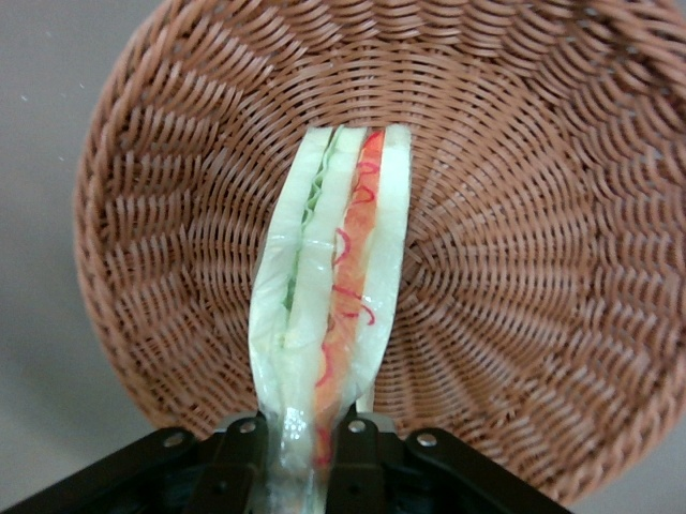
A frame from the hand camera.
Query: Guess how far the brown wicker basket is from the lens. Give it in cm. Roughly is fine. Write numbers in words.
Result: twenty-two centimetres
